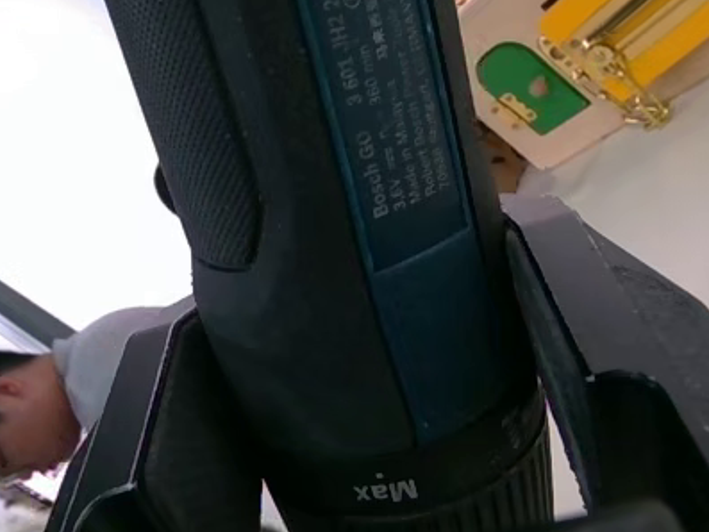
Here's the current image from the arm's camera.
Prompt: The spot at pixel (617, 254) is how far from the spot at pixel (156, 440)? Measure in inches.
Response: 1.9 in

Prompt: what's the real distance the spot at pixel (413, 41) to the spot at pixel (256, 509)
Measure in inches.
Response: 2.1 in

Prompt: the depth at the spot at pixel (617, 254)? Measure in inches.
Response: 2.8 in

Prompt: I'd like to know the distance between the spot at pixel (475, 170) and the spot at pixel (172, 448). Measure in inches.
Response: 1.6 in

